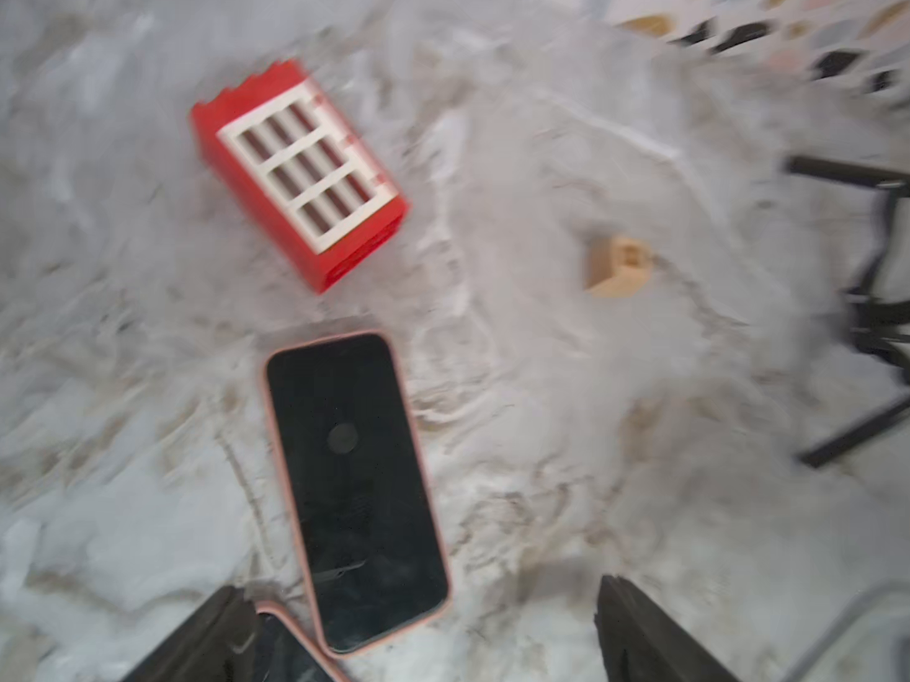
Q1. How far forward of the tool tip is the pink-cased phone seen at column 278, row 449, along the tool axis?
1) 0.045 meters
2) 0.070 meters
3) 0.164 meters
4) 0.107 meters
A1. 4) 0.107 meters

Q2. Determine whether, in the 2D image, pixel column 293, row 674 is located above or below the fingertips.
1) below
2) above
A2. 1) below

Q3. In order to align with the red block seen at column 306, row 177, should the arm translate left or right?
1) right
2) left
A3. 2) left

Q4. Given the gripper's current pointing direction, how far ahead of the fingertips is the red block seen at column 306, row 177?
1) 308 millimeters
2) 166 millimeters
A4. 2) 166 millimeters

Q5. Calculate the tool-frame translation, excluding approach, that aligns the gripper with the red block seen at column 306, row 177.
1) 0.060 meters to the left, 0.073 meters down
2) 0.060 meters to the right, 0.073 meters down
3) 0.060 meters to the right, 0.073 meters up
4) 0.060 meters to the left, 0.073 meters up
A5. 4) 0.060 meters to the left, 0.073 meters up

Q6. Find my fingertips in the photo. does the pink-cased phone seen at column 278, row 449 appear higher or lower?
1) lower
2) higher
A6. 2) higher

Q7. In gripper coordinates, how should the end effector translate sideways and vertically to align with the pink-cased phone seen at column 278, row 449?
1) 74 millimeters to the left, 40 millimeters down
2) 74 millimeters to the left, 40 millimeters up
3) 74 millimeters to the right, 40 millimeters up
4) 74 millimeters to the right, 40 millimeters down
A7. 1) 74 millimeters to the left, 40 millimeters down

